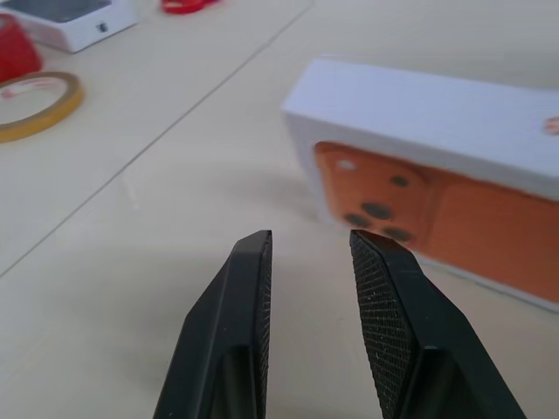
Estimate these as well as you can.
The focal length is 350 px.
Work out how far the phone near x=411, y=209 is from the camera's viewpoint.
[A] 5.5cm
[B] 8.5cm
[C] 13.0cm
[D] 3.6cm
[C]
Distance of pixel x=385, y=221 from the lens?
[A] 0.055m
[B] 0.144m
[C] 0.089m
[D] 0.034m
[B]
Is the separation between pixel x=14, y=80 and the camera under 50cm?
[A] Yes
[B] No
[A]
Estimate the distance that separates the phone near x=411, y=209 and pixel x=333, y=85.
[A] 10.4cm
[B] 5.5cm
[B]
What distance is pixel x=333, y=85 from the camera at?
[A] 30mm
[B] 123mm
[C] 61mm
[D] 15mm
[B]
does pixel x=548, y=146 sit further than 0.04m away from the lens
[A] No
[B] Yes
[B]
